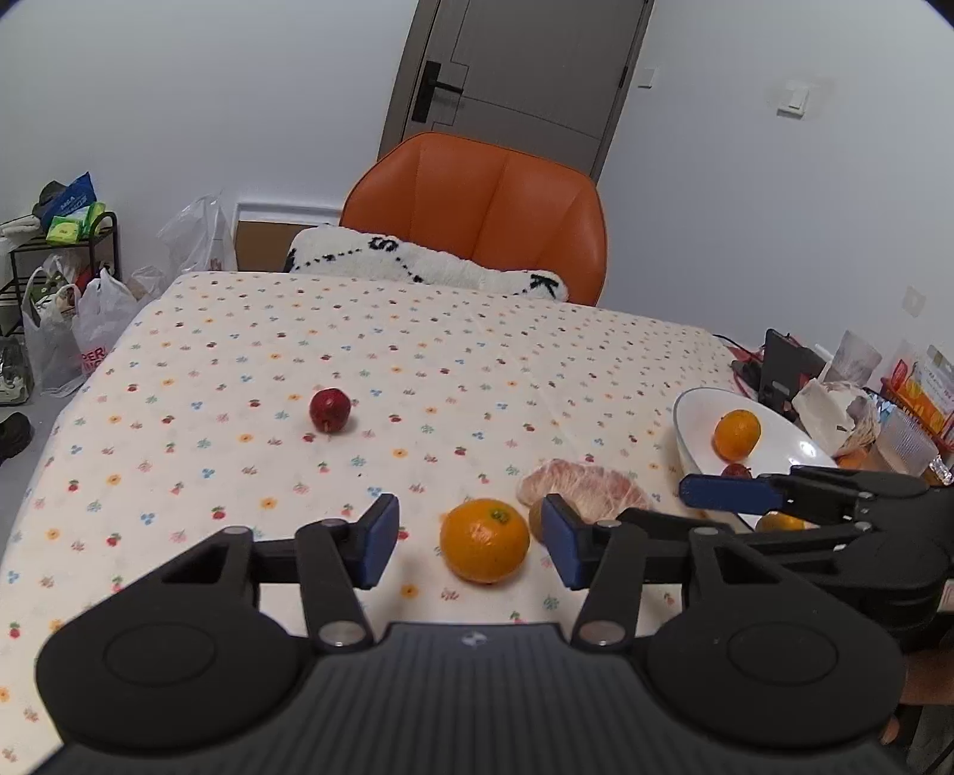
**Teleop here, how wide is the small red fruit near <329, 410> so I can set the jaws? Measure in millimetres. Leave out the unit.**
23

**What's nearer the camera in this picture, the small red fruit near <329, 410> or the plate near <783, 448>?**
small red fruit

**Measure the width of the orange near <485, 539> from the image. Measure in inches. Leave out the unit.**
1.5

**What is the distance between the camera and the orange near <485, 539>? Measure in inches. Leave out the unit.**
7.1

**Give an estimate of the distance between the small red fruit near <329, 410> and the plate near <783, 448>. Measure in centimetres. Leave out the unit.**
37.6

